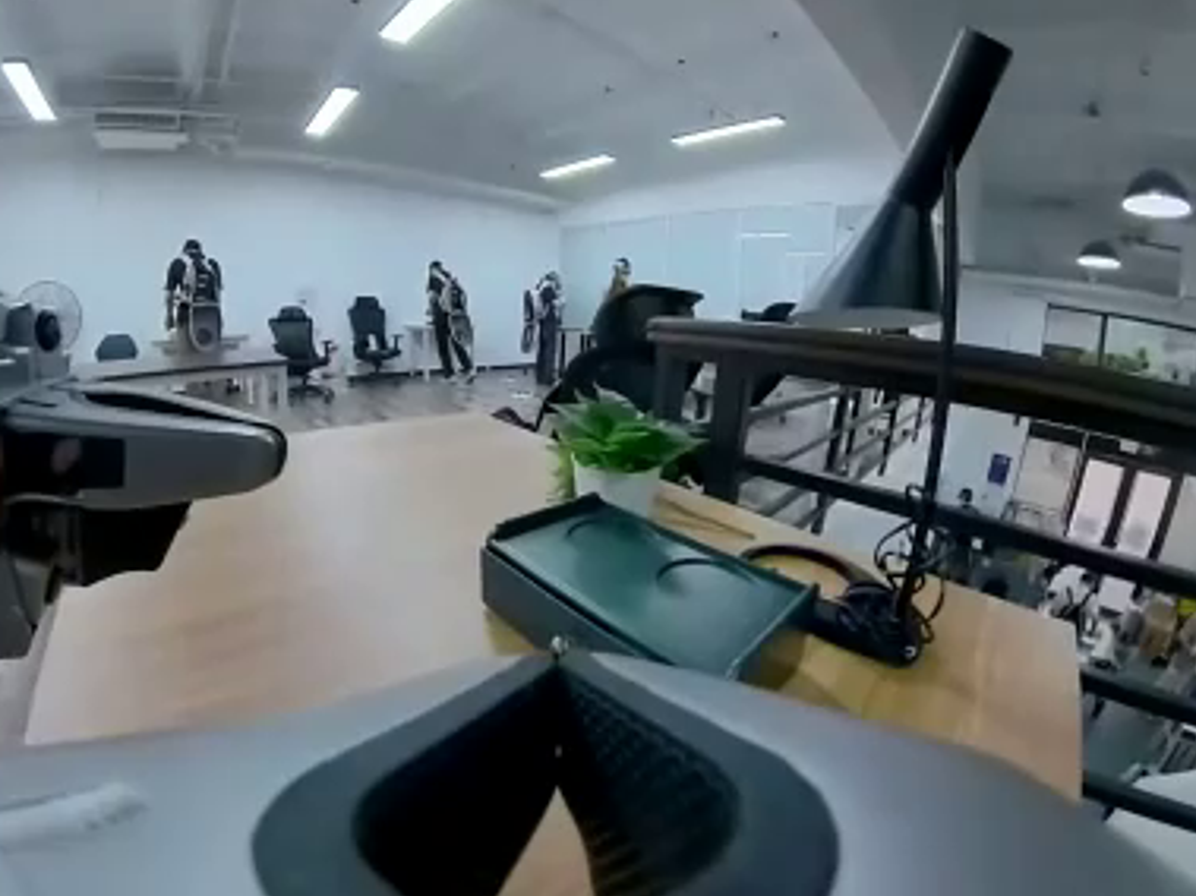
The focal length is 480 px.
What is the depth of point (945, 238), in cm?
31.0
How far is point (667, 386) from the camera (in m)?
0.944
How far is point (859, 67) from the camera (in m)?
1.618
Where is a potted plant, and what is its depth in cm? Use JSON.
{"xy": [610, 452], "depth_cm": 51.8}
